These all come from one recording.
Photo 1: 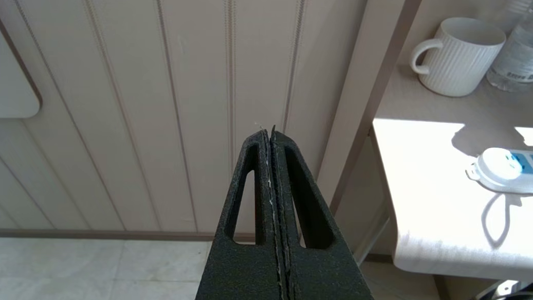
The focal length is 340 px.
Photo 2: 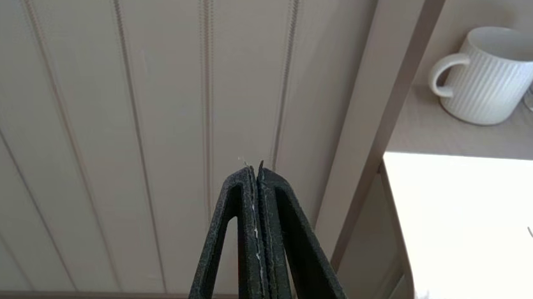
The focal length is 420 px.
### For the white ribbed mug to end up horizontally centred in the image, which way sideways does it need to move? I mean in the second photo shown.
left

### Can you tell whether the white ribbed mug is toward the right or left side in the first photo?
right

